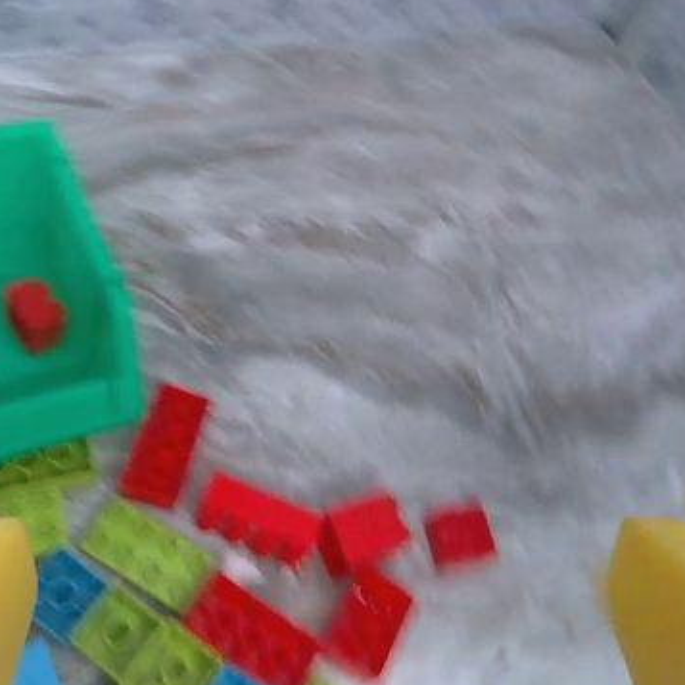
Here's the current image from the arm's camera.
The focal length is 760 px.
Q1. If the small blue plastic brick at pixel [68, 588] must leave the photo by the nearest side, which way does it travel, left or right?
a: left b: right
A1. a: left

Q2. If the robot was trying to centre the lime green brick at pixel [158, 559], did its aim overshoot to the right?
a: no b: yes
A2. b: yes

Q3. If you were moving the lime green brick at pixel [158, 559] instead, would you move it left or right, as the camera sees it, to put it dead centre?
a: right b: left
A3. a: right

